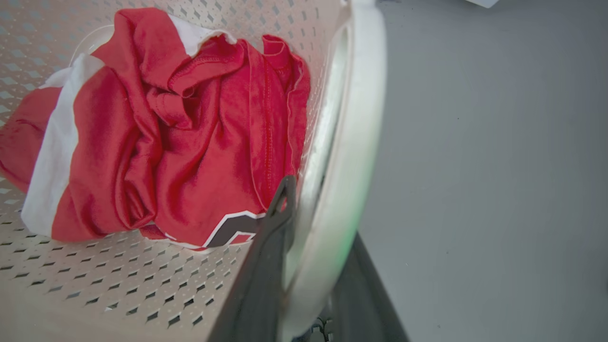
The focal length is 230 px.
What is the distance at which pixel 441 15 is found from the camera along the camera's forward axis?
1.433ft

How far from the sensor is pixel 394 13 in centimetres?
44.4

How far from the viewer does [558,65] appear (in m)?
0.422
